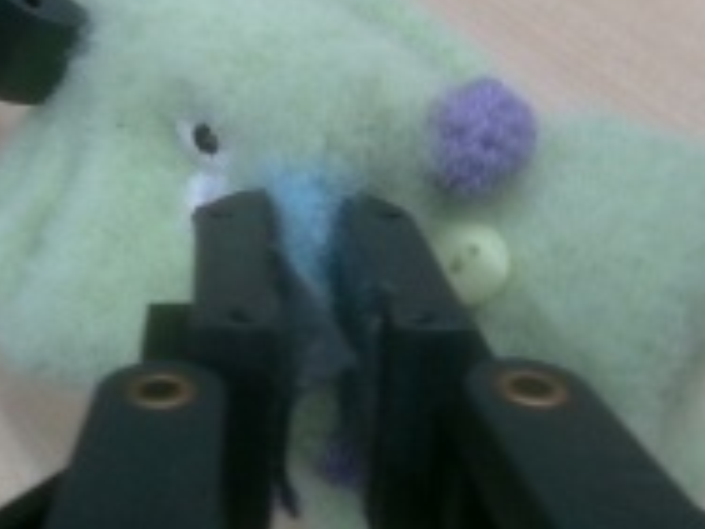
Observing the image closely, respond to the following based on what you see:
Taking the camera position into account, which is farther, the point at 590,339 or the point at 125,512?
the point at 590,339

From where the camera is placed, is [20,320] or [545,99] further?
[545,99]

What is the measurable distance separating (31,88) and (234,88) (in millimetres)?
36

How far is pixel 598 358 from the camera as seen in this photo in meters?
0.101

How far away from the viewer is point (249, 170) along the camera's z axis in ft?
0.340

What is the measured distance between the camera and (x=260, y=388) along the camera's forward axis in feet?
0.239

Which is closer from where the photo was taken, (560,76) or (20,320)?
(20,320)

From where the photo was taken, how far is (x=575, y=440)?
0.065 meters

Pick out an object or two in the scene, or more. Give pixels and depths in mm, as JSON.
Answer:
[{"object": "small button", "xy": [478, 256], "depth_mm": 103}, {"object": "purple pompom", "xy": [481, 136], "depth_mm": 104}]

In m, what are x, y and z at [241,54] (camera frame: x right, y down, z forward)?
(-0.014, -0.027, 0.103)

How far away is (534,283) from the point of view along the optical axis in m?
0.104

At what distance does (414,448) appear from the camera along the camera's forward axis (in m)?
0.077

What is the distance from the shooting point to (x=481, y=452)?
2.64 inches

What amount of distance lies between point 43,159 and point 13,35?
0.065 ft

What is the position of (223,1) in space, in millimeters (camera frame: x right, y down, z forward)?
(-18, -37, 111)

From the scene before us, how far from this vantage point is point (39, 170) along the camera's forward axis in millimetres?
119

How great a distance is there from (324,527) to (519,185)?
0.062 m

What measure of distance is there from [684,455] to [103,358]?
0.075 m
